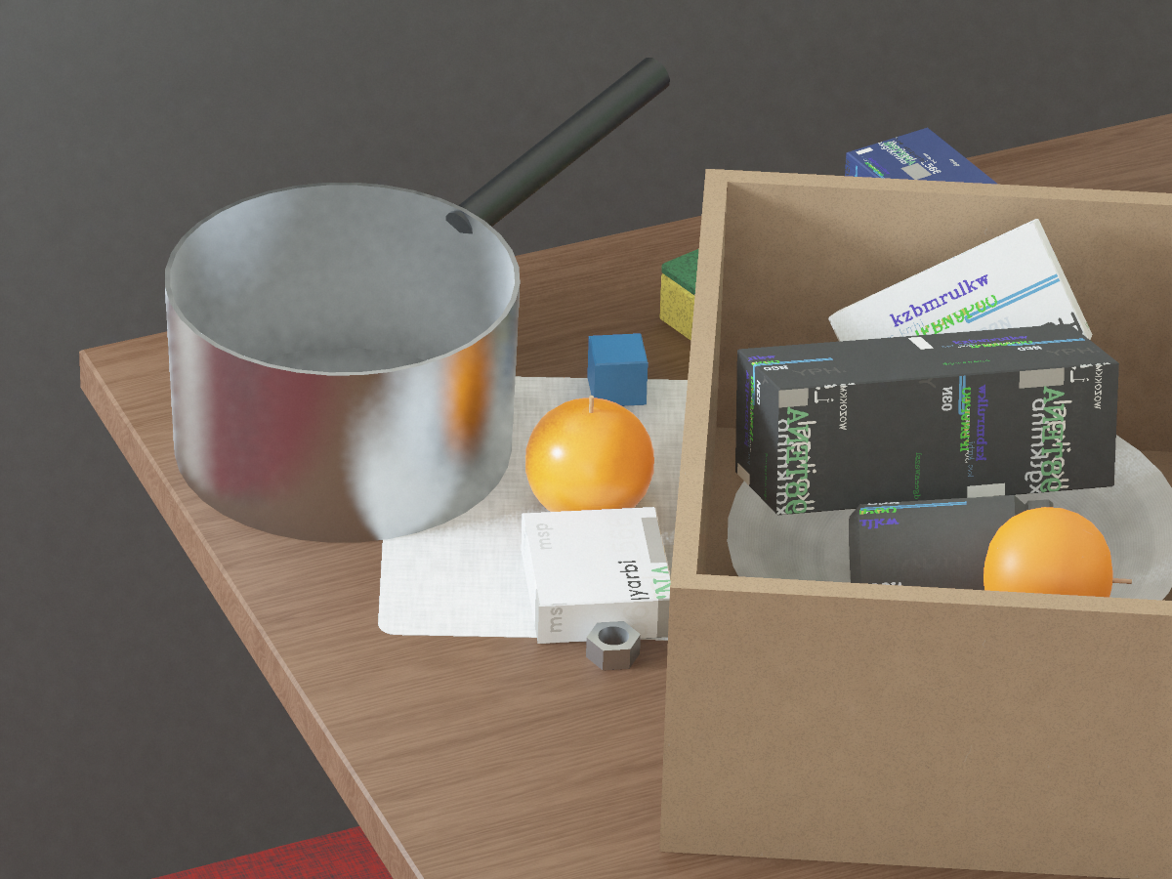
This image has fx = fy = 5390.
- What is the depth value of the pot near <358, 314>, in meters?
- The pot near <358, 314> sits about 3.16 m away.
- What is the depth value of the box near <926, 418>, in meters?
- The box near <926, 418> sits about 2.85 m away.
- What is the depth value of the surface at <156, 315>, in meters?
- The surface at <156, 315> sits about 3.50 m away.
